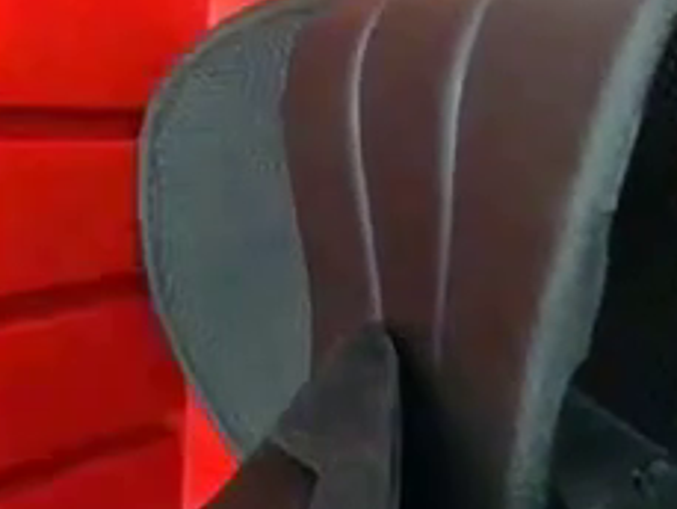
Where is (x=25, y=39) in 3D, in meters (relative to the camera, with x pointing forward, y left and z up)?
(0.149, 0.049, 0.034)

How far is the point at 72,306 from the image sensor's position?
0.166m

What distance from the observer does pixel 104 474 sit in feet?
0.575

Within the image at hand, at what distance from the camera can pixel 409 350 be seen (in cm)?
9.9

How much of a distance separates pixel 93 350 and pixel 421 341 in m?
0.090

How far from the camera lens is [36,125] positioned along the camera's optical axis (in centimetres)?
15.5

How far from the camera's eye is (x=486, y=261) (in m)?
0.084

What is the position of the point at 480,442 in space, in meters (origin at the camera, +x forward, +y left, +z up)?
(0.081, -0.012, -0.016)

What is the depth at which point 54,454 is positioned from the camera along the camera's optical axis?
16.5 centimetres

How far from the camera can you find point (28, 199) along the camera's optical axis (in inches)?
6.11

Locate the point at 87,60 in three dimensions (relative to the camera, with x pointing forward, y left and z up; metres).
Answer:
(0.161, 0.043, 0.033)

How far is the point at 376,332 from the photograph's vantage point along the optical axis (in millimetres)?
105

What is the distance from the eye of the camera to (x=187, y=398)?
0.191 m

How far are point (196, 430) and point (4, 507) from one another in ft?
0.141
